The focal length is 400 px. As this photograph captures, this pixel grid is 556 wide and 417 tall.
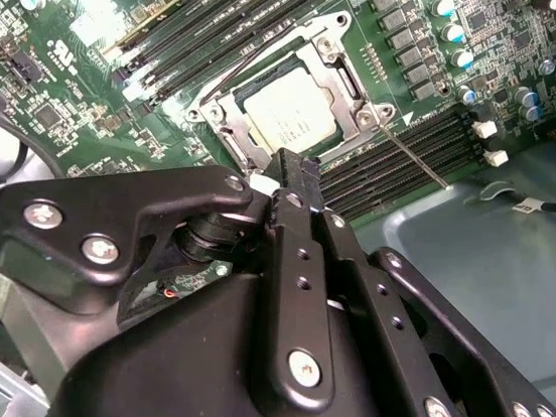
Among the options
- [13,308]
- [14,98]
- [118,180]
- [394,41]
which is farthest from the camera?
[14,98]

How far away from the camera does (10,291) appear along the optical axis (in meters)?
0.066

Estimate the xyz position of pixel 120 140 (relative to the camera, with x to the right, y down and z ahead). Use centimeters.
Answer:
(-9.4, -4.1, 23.2)

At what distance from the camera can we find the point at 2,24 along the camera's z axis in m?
0.198

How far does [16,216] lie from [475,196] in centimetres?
23.5

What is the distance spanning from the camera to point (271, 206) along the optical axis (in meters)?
0.119

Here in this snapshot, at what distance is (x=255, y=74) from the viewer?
211 mm

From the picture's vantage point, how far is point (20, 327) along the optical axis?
6.6cm

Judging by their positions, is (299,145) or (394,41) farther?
(299,145)

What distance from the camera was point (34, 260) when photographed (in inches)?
2.47

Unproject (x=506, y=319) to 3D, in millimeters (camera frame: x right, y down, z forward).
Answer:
(96, 47, 172)

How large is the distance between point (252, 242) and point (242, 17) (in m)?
0.133

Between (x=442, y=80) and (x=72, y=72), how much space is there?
0.662ft

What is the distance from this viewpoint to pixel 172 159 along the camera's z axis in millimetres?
239

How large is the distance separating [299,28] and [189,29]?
5.6 centimetres

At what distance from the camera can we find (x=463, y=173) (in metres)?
0.243

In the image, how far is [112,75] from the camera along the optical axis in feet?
0.639

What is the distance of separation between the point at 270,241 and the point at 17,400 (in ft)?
0.756

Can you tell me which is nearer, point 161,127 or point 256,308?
point 256,308

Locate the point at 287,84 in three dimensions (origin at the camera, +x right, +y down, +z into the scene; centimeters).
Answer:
(0.5, -6.5, 20.8)

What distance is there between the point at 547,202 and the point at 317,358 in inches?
7.34

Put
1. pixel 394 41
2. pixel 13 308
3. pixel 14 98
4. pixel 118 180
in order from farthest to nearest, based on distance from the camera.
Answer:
pixel 14 98 → pixel 394 41 → pixel 118 180 → pixel 13 308
